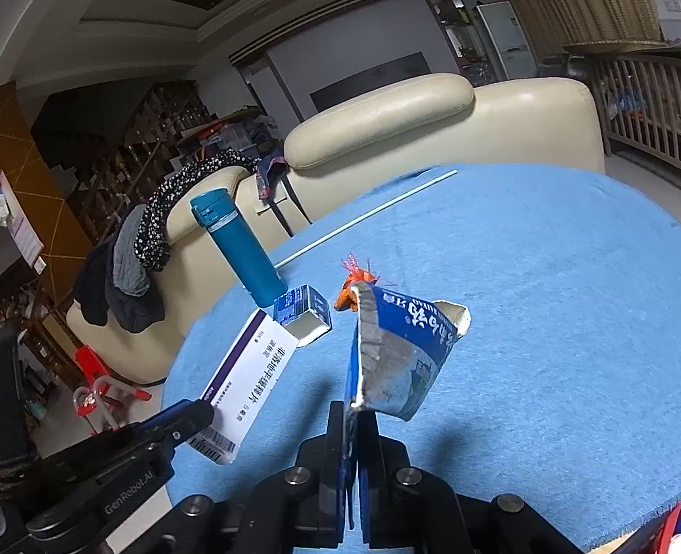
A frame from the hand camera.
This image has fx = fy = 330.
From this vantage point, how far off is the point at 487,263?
389 mm
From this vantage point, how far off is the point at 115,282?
1032 mm
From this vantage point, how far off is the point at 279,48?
3786 mm
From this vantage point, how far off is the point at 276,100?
4213 mm
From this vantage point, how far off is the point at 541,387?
219 mm
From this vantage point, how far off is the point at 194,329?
629 mm
